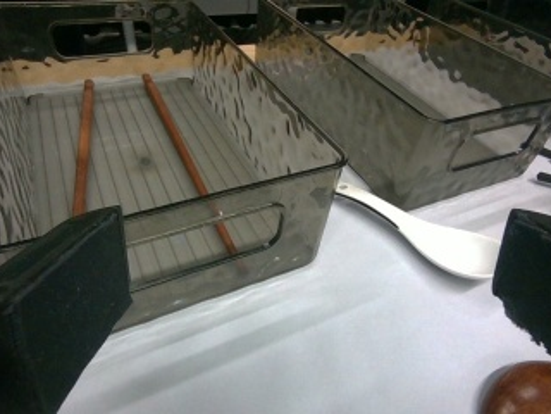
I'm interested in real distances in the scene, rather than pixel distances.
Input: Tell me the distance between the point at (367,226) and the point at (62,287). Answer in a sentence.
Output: A string stretched from the point at (367,226) to the point at (62,287) would measure 22 centimetres.
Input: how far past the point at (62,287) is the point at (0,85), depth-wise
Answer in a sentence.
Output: The point at (0,85) sits deeper in the scene than the point at (62,287), by 17 centimetres.
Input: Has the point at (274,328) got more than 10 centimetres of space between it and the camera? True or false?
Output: True.
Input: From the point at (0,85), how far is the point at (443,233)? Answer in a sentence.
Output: The estimated distance from the point at (443,233) to the point at (0,85) is 30 centimetres.
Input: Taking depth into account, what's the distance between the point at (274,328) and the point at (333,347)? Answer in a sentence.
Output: The straight-line distance between the point at (274,328) and the point at (333,347) is 3 centimetres.
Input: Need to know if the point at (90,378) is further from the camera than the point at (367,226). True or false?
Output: False.
